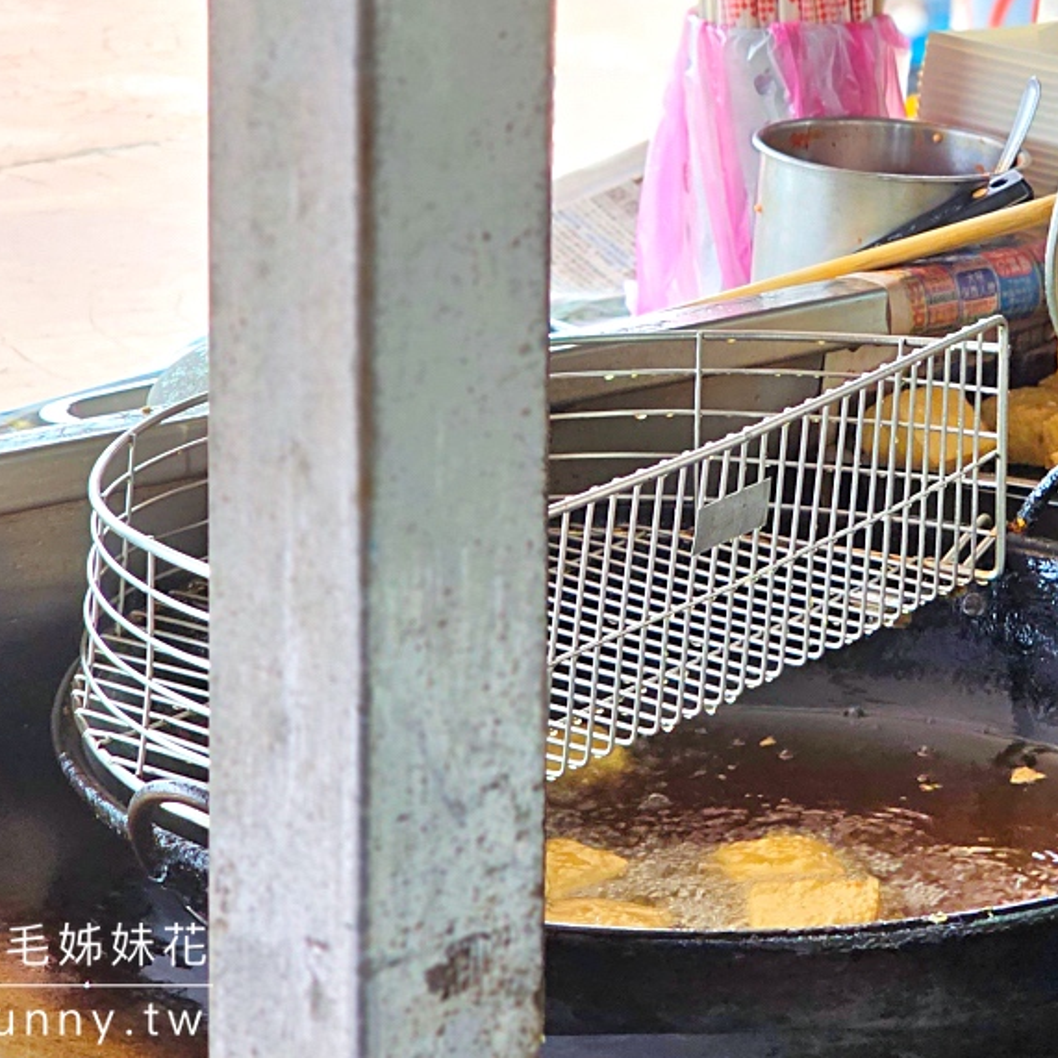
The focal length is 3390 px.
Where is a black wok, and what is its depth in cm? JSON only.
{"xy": [1014, 686], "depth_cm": 158.2}
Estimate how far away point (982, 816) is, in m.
1.50
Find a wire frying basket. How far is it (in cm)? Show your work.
Position in the image: (638, 538)
Endpoints: (78, 666), (999, 445)
Size in the image = √((999 - 78)² + (666 - 445)²) = 947 px
Actual size ≈ 41.9 cm
Distance from the camera = focal length × actual size / size in the image = 3390 × 41.9 / 947 = 150.0 cm
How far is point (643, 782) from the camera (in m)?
1.52
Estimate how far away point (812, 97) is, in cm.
198.6
